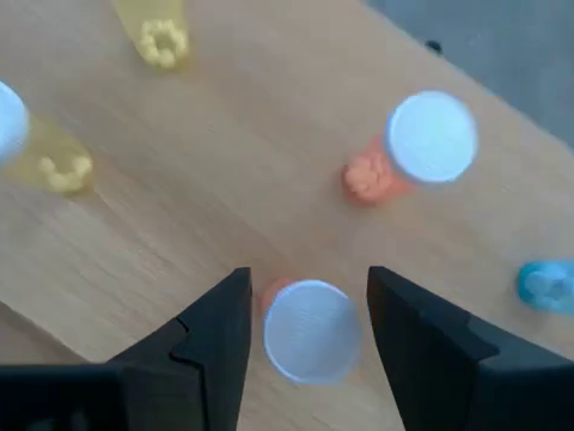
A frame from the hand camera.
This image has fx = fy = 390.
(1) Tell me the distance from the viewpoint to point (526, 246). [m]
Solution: Looks like 0.178 meters.
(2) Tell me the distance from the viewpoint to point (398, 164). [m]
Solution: Looks like 0.111 meters.
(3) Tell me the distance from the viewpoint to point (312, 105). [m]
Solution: Looks like 0.173 meters.
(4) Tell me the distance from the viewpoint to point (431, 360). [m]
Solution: Looks like 0.072 meters.
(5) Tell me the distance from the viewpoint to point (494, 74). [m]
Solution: Looks like 1.287 meters.
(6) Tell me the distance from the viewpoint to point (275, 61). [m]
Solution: Looks like 0.173 meters.
